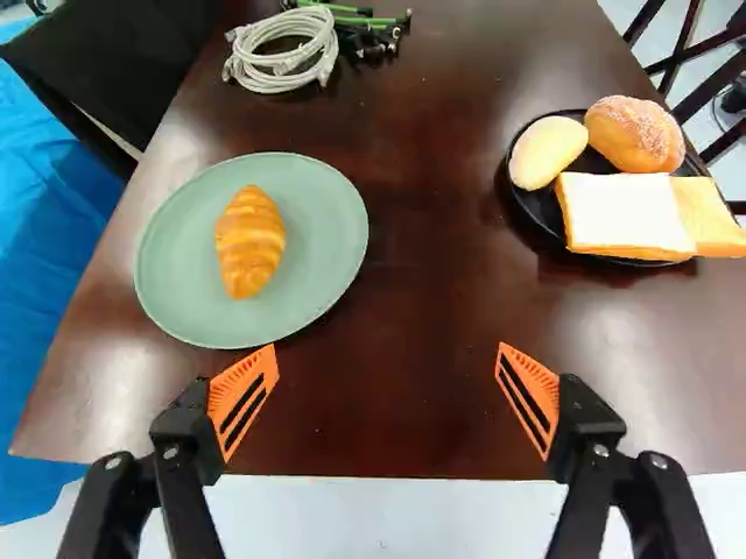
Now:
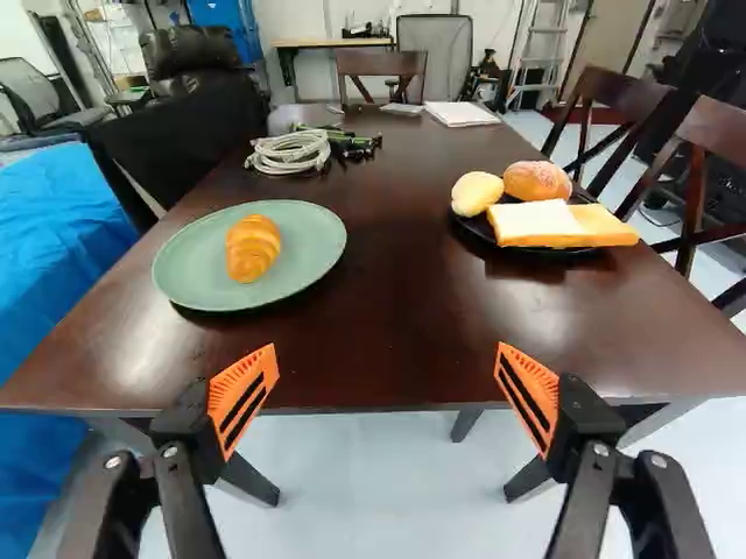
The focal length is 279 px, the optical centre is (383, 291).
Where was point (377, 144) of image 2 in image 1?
[403, 31]
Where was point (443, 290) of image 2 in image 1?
[488, 315]
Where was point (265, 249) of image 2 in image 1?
[266, 255]
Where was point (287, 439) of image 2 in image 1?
hidden
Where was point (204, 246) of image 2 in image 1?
[190, 234]
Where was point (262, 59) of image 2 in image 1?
out of view
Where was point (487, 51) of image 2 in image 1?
out of view
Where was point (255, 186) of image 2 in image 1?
[244, 113]
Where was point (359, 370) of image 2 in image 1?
[388, 433]
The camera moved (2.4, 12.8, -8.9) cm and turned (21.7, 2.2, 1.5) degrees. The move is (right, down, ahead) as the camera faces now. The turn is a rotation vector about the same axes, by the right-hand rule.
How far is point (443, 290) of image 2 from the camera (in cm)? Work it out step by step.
Same point in image 1: (488, 315)
Lens distortion: small
With the camera's turn undone = (488, 315) rotated by (-21.7, -2.2, -1.5) degrees = (489, 426)
Parallax in y = 426 − 290 = 136 px
Pixels from centre = 426 − 291 = 135 px
Depth = (focal length × move down − pixels from centre × move ahead) ÷ parallax = (279 × 12.8 − 135 × (-8.9)) ÷ 136 = (3571.2 − (-1201.5)) ÷ 136 = 4772.7 ÷ 136 = 35.1 cm
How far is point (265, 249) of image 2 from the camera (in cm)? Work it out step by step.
Same point in image 1: (266, 255)
Lens distortion: small
With the camera's turn undone = (266, 255) rotated by (-21.7, -2.2, -1.5) degrees = (250, 366)
Parallax in y = 366 − 249 = 117 px
Pixels from centre = 366 − 291 = 75 px
Depth = (focal length × move down − pixels from centre × move ahead) ÷ parallax = (279 × 12.8 − 75 × (-8.9)) ÷ 117 = (3571.2 − (-667.5)) ÷ 117 = 4238.7 ÷ 117 = 36.2 cm
